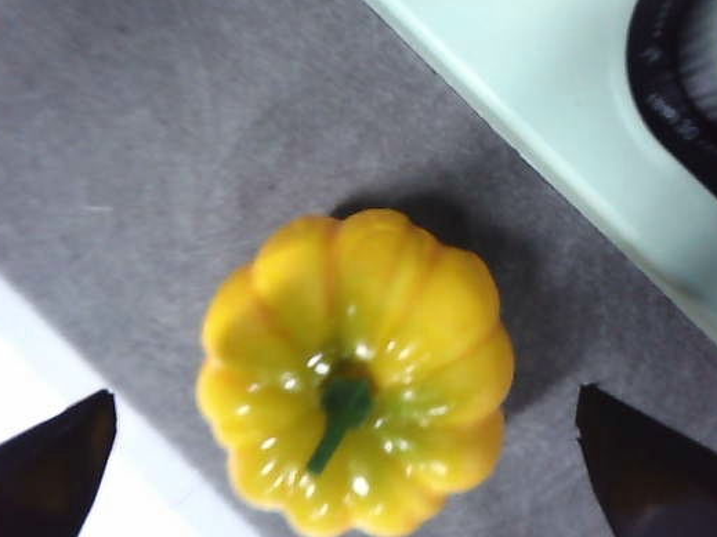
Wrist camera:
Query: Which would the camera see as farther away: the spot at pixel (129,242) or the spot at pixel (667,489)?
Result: The spot at pixel (129,242) is further away.
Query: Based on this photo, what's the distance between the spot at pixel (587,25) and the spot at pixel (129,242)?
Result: Around 5.9 in.
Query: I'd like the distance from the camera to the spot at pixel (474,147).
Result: The depth is 7.3 in.
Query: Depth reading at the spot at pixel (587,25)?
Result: The spot at pixel (587,25) sits about 4.9 in away.
